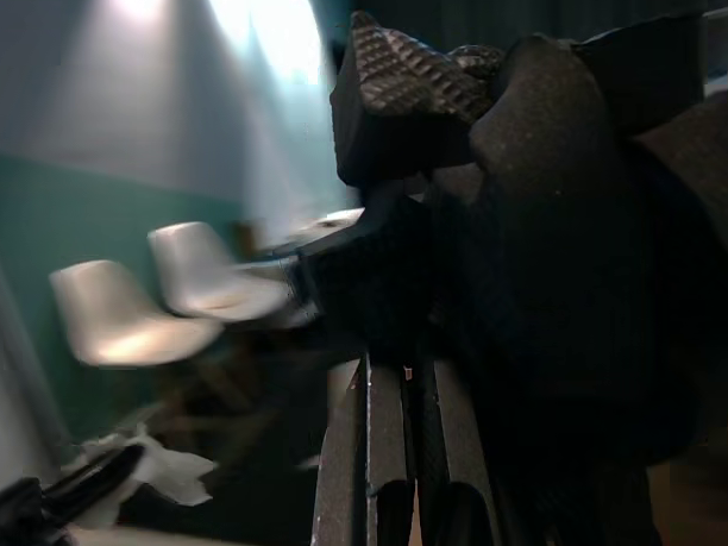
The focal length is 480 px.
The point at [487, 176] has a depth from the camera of six centimetres.
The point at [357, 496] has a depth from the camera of seven centimetres.
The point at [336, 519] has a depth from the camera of seven centimetres.
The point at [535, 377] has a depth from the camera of seven centimetres.
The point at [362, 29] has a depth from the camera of eight centimetres.
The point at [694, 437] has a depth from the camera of seven centimetres.
